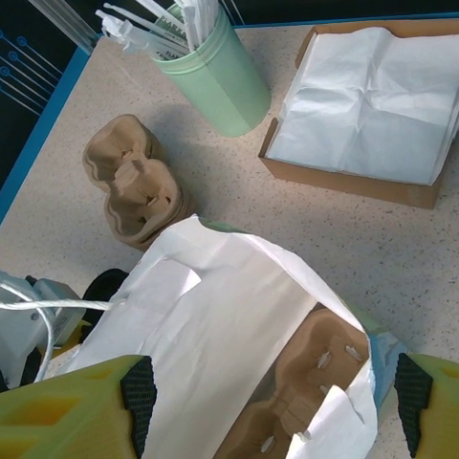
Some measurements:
Which side, left or right, should the arm veer to deliberately nudge the brown pulp cup carrier at <325, 354>?
=> right
Would the napkin box at <404, 193> sit on the right once the photo is rotated through 180 degrees?
=> no
